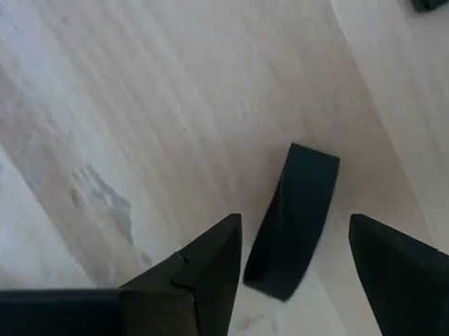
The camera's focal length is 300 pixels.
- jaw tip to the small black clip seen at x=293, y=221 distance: 0.3 centimetres
